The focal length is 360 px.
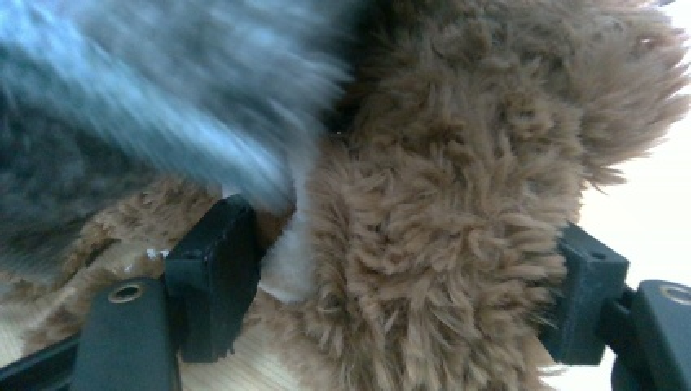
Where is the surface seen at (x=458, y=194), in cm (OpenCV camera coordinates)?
(2.3, 0.0, 7.1)

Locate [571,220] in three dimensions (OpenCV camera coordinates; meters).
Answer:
(0.048, 0.005, 0.074)

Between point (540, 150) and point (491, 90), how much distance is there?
0.016 metres

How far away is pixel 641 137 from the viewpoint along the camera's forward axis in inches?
3.01

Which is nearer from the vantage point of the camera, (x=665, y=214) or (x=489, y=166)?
(x=489, y=166)

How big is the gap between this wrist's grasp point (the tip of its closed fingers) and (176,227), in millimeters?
66

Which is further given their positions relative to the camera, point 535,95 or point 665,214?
point 665,214

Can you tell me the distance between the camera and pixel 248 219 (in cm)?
8.3

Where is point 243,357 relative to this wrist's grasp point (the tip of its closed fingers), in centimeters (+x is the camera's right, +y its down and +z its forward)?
(-5.1, 6.2, 3.6)

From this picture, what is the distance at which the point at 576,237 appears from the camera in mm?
71

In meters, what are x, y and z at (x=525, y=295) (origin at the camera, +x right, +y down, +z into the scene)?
(0.035, 0.020, 0.069)

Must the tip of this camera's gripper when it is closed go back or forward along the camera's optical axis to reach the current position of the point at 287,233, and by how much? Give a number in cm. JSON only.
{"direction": "back", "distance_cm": 3.3}

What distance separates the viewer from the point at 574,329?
6.6cm

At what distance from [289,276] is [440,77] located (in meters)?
0.054

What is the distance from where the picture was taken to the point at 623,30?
74mm

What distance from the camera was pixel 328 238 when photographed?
0.247ft

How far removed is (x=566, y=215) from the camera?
0.237 feet

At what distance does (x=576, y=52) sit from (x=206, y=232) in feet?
0.283

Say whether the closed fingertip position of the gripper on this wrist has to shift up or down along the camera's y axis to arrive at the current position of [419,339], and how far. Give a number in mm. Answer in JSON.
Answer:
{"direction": "down", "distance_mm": 22}

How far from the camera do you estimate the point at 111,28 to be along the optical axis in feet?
0.187

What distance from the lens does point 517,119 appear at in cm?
7.2

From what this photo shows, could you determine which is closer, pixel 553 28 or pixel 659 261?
pixel 553 28

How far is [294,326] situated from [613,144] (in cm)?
8.1

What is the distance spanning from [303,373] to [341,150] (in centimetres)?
5.0

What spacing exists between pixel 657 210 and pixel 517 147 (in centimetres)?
13.1
